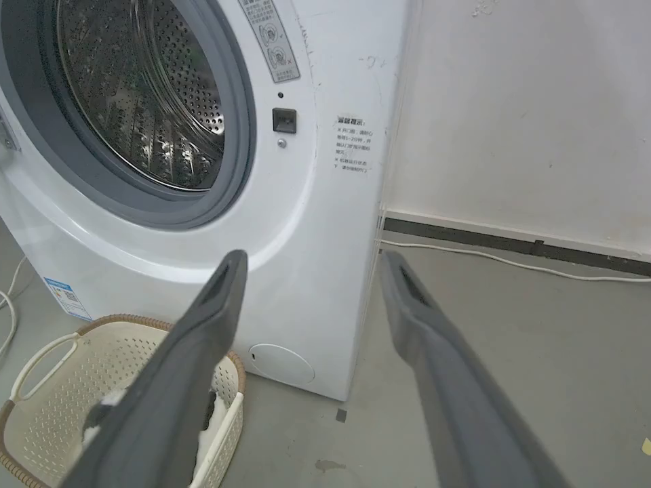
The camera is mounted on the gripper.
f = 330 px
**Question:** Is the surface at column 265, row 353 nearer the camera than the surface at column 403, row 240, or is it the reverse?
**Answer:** The surface at column 265, row 353

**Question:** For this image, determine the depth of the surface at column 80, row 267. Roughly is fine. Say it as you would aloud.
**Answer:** Five hundred thirty-four millimetres

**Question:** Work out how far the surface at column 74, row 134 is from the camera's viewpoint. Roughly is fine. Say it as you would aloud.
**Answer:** Four hundred forty-seven millimetres

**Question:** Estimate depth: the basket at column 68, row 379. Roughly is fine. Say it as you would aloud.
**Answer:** Four hundred eighty-eight millimetres

